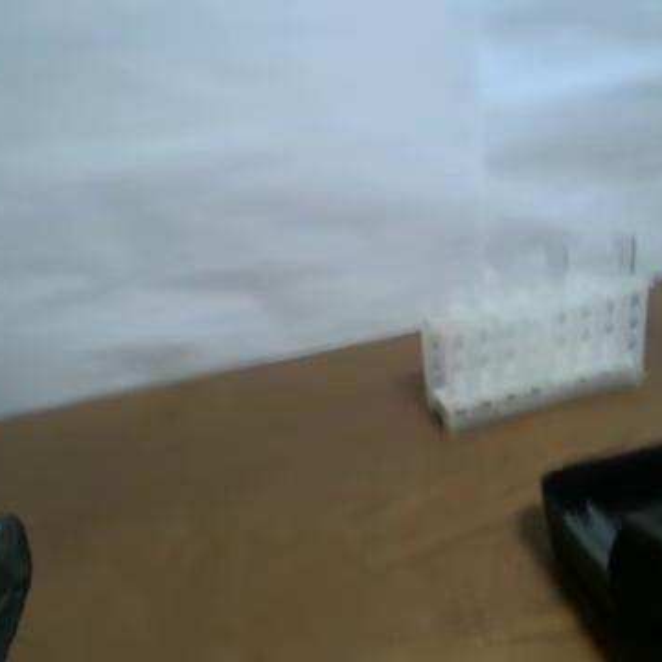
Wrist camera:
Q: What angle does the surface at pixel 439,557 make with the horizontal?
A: 0 deg
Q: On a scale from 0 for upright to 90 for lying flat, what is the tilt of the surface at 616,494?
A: 7 deg
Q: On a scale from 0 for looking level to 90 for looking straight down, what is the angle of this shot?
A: 24 deg
